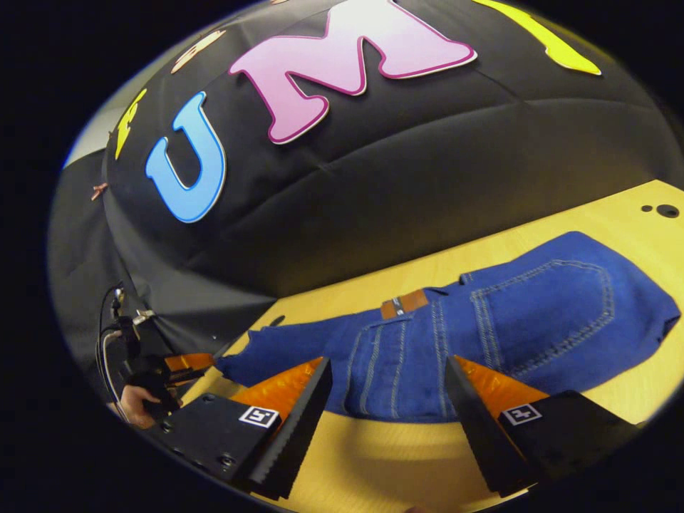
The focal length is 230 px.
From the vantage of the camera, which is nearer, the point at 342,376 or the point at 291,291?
the point at 342,376

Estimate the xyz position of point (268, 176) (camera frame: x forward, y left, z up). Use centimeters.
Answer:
(39.2, 14.2, 16.9)

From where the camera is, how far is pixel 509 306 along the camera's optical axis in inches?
5.86

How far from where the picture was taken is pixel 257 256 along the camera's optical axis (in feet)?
1.743

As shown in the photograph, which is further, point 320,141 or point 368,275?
point 368,275

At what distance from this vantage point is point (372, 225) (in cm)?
38.8

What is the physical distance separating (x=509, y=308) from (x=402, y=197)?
25.3 centimetres

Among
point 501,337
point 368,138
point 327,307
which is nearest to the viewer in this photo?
point 501,337

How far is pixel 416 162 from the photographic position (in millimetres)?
299

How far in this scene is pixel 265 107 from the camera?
31.1 cm

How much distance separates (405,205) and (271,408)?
345 mm

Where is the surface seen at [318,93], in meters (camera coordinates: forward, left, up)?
(0.276, 0.054, 0.293)

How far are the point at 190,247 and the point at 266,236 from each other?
33.0 centimetres

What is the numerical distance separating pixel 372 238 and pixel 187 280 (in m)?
0.659

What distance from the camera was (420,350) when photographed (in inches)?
7.19

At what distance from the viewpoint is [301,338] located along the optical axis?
0.346 m

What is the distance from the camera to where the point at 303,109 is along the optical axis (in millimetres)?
298

